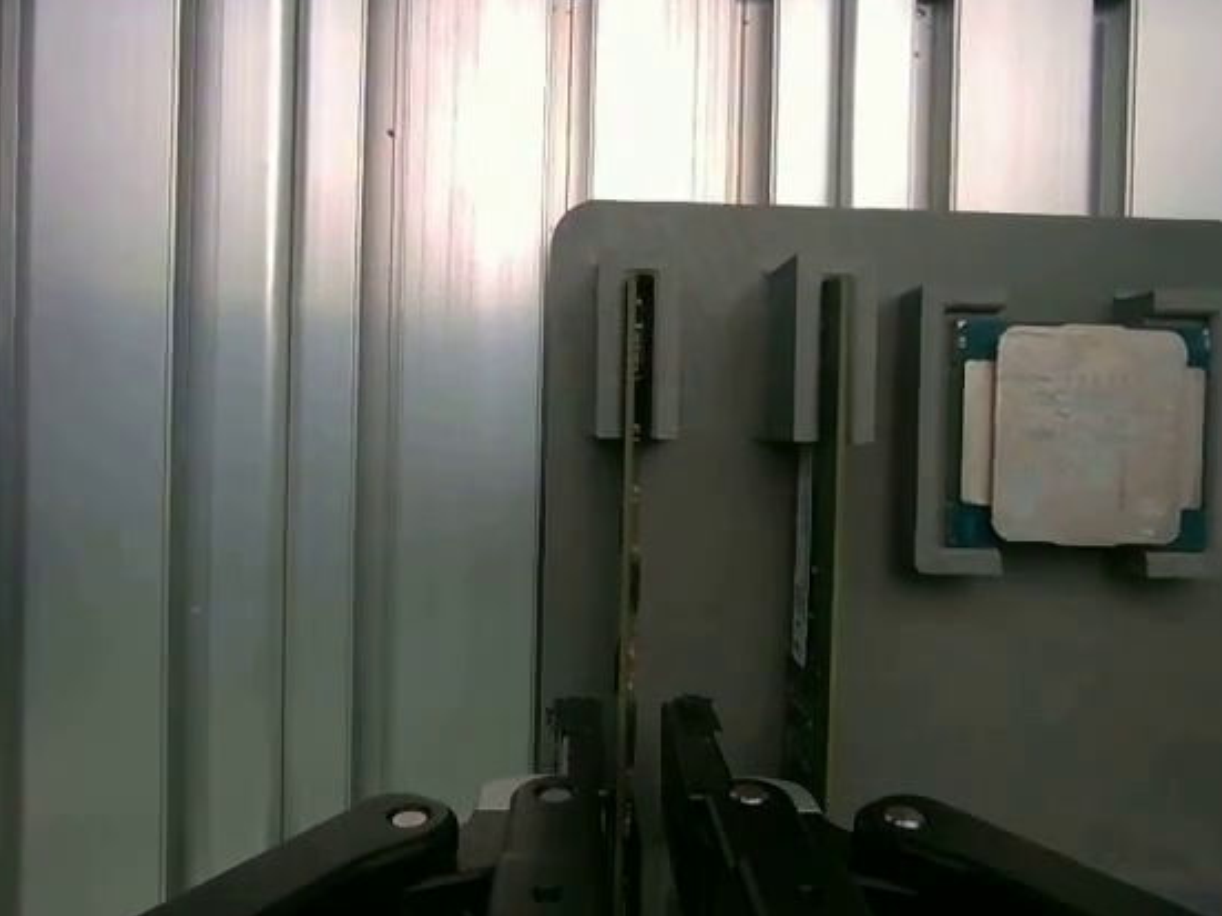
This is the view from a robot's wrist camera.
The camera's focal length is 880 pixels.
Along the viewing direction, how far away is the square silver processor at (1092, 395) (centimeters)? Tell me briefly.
The distance from the camera to the square silver processor at (1092, 395) is 17 centimeters.
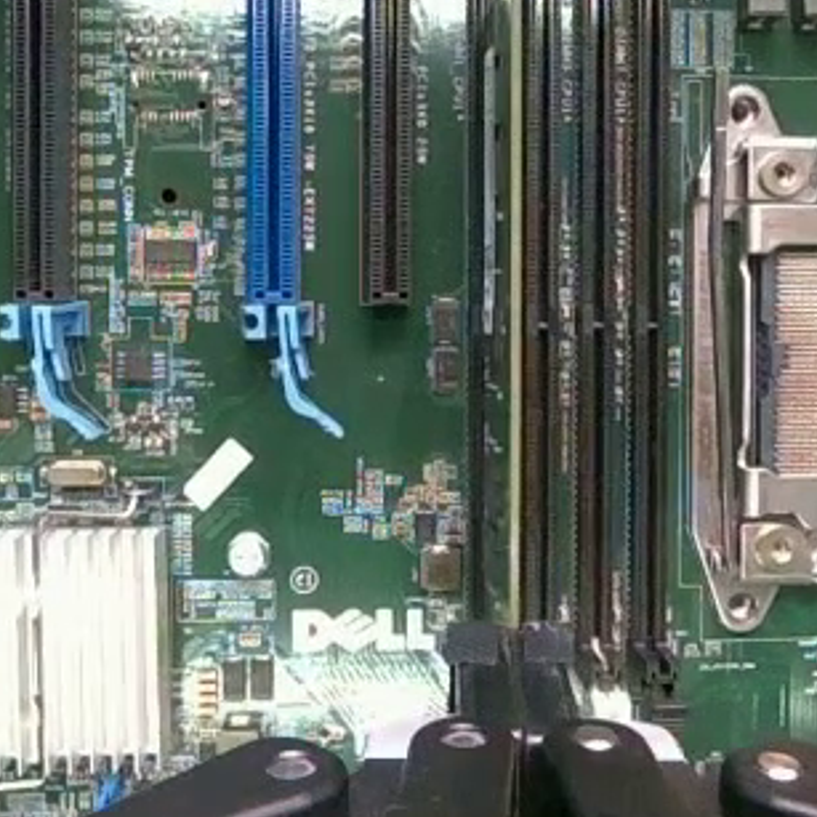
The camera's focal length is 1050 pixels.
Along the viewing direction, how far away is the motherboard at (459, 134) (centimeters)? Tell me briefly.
The distance from the camera to the motherboard at (459, 134) is 19 centimeters.
